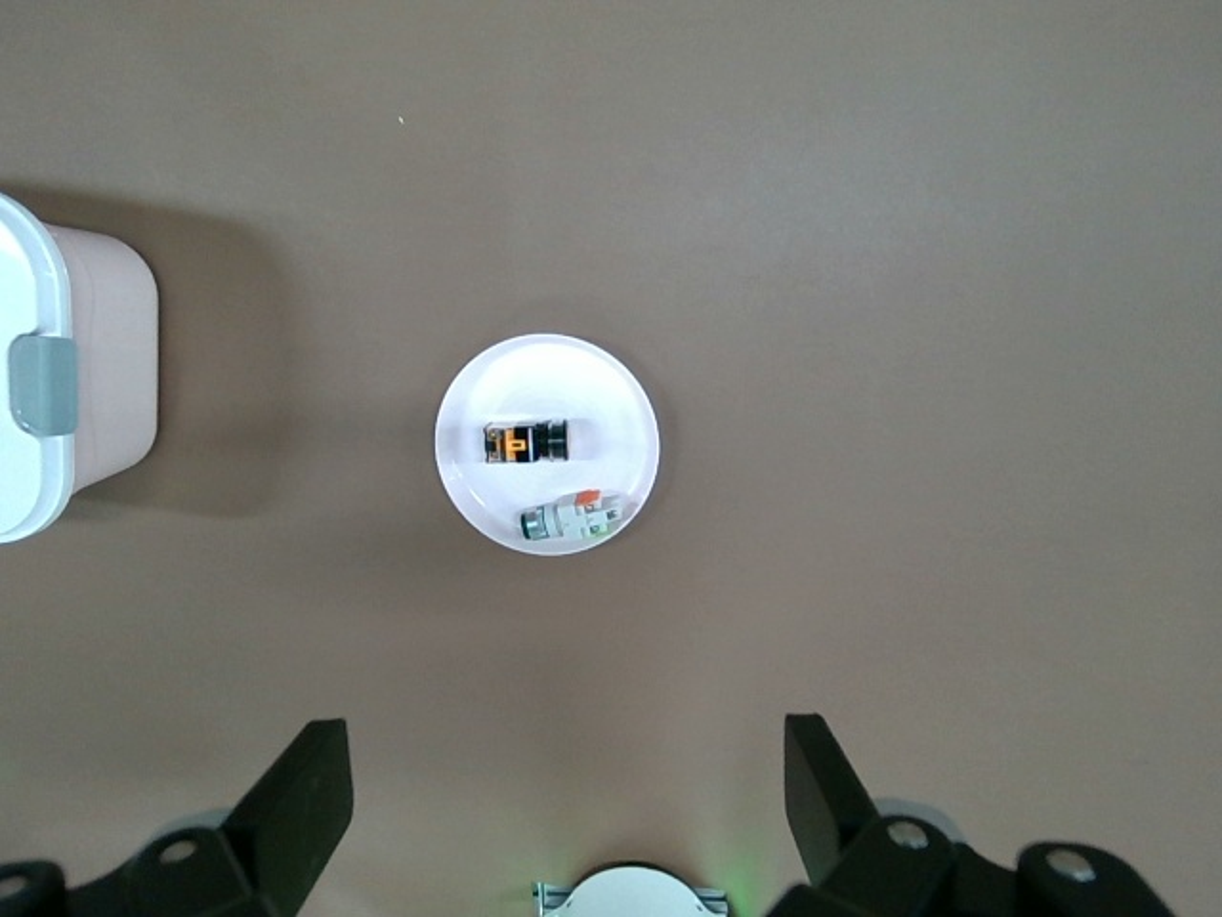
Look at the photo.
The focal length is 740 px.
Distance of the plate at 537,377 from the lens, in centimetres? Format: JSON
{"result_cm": 60.3}
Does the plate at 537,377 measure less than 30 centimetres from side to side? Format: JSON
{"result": true}
